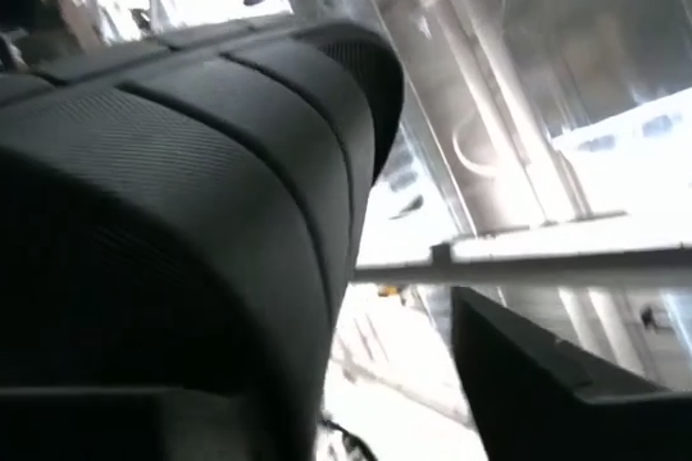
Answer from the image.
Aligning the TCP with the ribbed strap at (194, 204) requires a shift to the left.
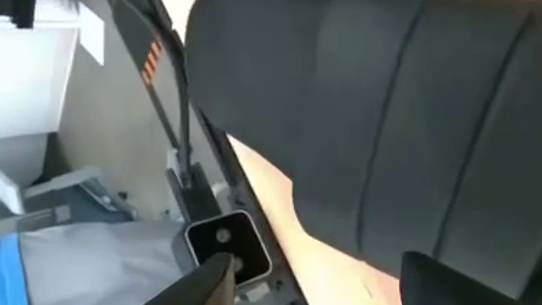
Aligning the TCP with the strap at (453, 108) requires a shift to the right.
